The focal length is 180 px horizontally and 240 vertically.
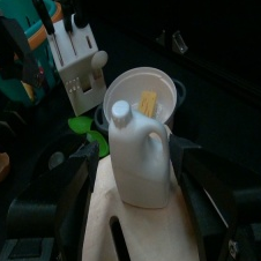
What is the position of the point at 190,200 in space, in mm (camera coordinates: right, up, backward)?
(37, -33, -115)

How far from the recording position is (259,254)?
0.07m

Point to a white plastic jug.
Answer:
[141, 150]

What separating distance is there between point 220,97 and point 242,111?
0.122 ft

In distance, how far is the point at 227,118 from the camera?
0.925 ft

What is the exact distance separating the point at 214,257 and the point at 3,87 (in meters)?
0.37

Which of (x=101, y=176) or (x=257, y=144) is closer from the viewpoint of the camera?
(x=101, y=176)

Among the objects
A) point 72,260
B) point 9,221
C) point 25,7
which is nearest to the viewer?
point 9,221

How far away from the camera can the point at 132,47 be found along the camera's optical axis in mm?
424

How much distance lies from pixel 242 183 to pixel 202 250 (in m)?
0.04

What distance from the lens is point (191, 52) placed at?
34.5 cm

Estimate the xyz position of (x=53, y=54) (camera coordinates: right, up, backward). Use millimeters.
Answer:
(-114, 84, -262)

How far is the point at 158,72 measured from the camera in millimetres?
292

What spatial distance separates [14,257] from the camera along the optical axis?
0.217ft

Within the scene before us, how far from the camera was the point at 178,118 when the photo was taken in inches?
11.77

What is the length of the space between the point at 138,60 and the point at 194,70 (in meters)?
0.12

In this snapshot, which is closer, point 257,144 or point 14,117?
point 257,144

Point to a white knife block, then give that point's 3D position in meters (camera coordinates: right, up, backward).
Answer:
[76,58], at (-0.080, 0.080, -0.264)

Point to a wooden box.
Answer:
[104, 225]

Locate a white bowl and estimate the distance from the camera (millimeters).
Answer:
(133,85), 304 millimeters

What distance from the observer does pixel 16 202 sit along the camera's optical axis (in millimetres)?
72
